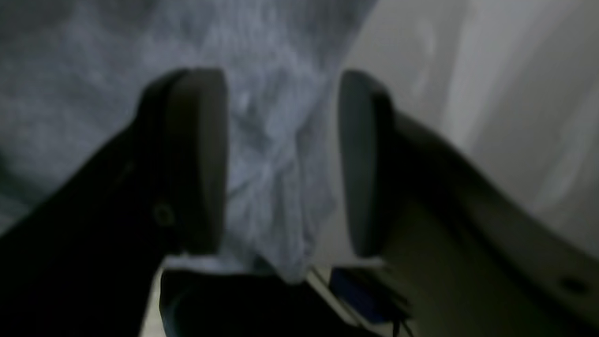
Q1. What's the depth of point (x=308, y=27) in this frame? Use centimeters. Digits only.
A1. 22.9

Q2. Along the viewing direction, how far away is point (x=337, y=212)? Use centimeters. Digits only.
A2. 27.9

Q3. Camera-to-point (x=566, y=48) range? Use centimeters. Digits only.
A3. 38.3

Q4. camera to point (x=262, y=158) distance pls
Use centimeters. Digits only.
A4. 23.3

